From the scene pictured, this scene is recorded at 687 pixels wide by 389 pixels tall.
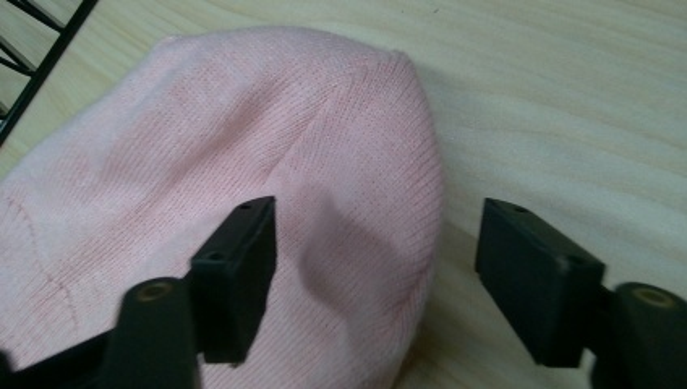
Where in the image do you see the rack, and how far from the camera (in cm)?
[36,57], 22.2 cm

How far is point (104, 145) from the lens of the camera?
0.578 feet

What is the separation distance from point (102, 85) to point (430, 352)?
22.2 centimetres

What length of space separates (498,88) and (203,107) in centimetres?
12.6

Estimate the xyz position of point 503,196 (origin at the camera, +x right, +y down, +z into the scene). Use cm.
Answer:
(6.0, 0.1, 13.1)

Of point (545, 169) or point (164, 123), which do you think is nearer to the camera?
point (545, 169)

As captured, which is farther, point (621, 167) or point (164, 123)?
point (164, 123)

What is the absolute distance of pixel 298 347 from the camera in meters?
0.12

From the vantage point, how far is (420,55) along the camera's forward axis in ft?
0.48

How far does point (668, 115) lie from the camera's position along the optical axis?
118 millimetres

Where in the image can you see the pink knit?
(243, 179)

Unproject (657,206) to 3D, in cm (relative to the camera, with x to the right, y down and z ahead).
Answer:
(10.5, 0.4, 11.6)

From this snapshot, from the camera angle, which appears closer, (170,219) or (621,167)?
(621,167)

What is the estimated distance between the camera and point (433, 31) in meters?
0.15

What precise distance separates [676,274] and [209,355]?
0.14 metres

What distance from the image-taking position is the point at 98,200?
0.18 meters

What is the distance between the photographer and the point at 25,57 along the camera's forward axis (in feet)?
0.74

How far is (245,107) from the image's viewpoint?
6.16 inches

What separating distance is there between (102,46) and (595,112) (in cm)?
25.2
